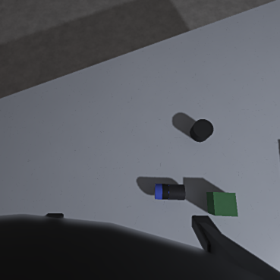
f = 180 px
end effector lateral offset to the cube: right 129 millimetres
wrist frame vert delta from the tool axis to the cylinder: up 53 millimetres
the cylinder horizontal side vs hand: right
the cube depth value: 283 millimetres
the battery located at column 169, row 191 horizontal side vs hand: right
